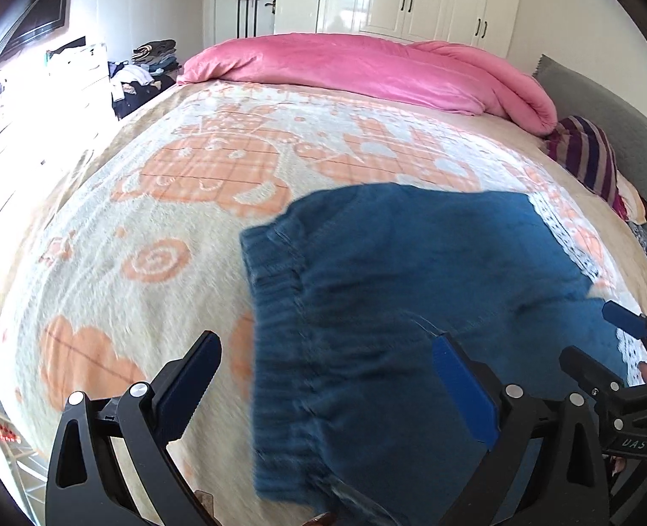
**Which object lies further away from the lens, point (398, 353) or point (188, 119)? Answer in JSON.**
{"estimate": "point (188, 119)"}

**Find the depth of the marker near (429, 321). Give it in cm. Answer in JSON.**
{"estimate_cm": null}

**Any blue pants in view? Answer in JSON.**
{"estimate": true}

**Point to a patterned blanket, then give the depth in cm. Answer in JSON.**
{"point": [139, 221], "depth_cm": 23.4}

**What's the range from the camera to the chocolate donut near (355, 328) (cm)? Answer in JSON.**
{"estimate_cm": null}

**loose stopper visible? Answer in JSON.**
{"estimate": false}

